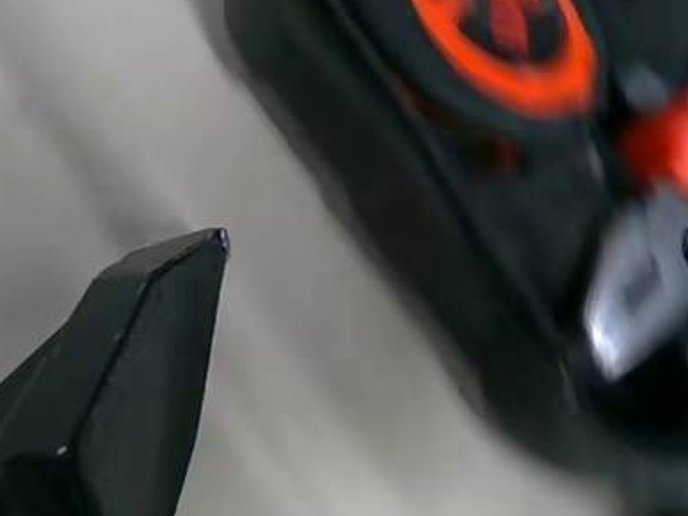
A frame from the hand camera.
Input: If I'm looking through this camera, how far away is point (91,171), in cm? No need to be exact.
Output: Roughly 12 cm.
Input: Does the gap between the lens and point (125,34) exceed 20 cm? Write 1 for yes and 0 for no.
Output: 0
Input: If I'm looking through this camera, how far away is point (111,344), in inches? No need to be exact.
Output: Roughly 3 in.
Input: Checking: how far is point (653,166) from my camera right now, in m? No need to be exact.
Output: Roughly 0.15 m.
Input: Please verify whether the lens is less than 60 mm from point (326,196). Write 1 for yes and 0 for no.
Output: 0
